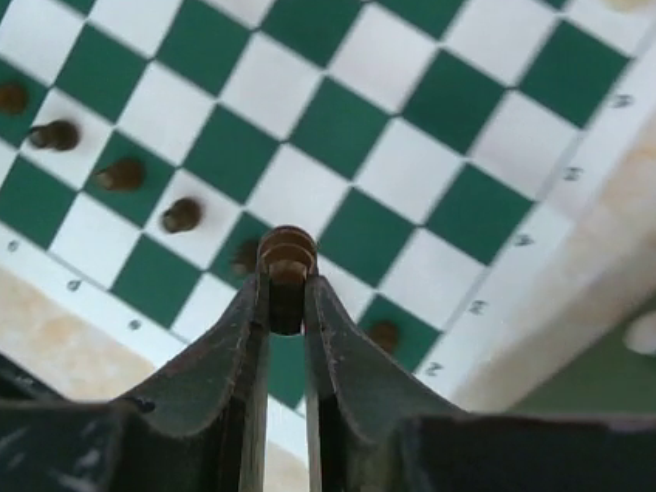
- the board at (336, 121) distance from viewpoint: 27.6 cm
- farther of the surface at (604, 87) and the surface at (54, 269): The surface at (54, 269)
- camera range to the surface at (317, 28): 26.7 cm
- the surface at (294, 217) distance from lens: 28.7 cm
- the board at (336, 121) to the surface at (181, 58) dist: 7.8 cm
